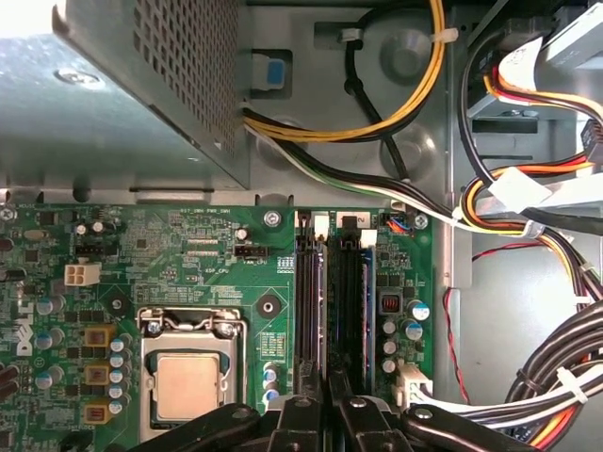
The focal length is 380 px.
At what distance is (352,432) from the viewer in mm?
88

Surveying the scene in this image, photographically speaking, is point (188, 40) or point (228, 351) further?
point (228, 351)

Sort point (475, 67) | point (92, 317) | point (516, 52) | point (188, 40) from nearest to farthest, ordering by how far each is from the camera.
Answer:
point (188, 40), point (516, 52), point (475, 67), point (92, 317)

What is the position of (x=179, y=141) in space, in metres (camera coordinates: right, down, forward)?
(-0.031, -0.023, 0.095)

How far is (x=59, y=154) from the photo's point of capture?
4.51 inches

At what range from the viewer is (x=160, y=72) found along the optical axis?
74 mm

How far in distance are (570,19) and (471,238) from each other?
10.0cm

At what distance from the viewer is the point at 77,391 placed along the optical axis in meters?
0.18

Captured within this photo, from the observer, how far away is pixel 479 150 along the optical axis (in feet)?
0.62

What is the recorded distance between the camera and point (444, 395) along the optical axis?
0.19 metres

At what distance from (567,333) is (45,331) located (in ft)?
0.75

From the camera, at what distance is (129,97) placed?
2.51 inches

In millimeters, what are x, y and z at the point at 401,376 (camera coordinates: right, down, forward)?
(45, 64, 164)

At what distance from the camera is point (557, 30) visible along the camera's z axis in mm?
121

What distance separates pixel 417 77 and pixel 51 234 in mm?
204

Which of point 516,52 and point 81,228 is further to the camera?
point 81,228

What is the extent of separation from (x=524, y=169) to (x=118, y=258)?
0.18 meters
